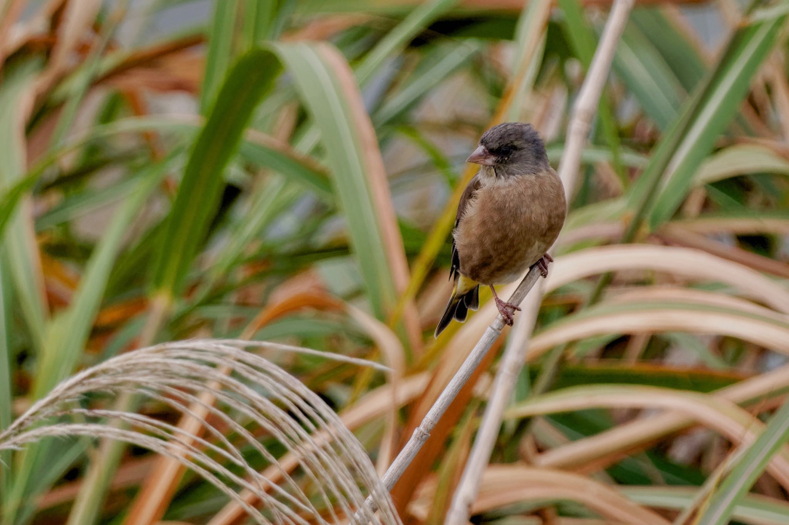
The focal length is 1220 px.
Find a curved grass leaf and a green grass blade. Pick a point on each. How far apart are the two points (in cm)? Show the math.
Curved grass leaf: pixel (210, 168), depth: about 89.1 cm
Green grass blade: pixel (343, 164), depth: about 86.0 cm
Difference in the image plane: about 9.8 cm
Depth difference = 89.1 - 86.0 = 3.1 cm
Straight-line distance = sqrt(difference in the image plane^2 + depth difference^2) = sqrt(9.8^2 + 3.1^2) = 10.3 cm
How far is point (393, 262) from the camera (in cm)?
84.3
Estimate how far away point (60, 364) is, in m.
0.865
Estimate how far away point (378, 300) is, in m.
0.845
